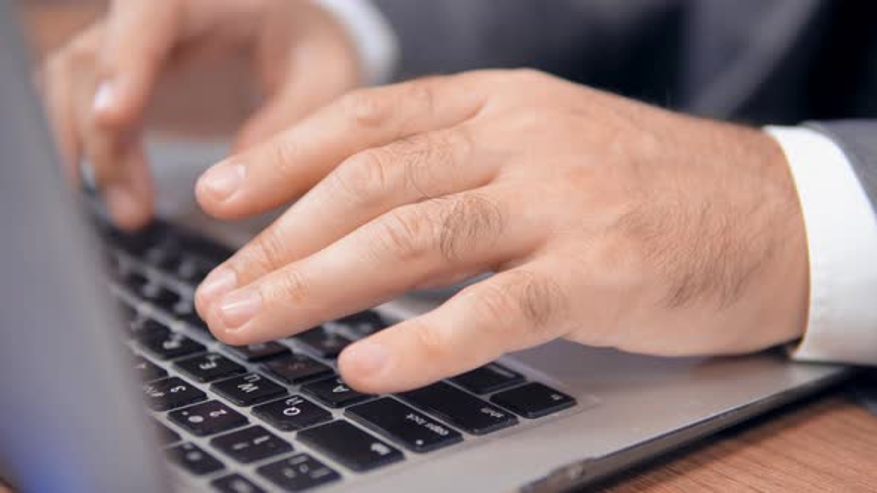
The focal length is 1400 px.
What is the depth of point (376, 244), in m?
0.36
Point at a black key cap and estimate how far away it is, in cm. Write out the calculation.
Position in the image: (460, 409)
Edges: (402, 394), (510, 425)
Size in pixels = √((510 − 402)² + (425 − 394)²) = 112 px
True size ≈ 2.8 cm
Distance = focal length × true size / size in pixels = 1400 × 2.8 / 112 = 35.0 cm
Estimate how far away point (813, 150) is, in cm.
41.7
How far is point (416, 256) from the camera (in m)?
0.37
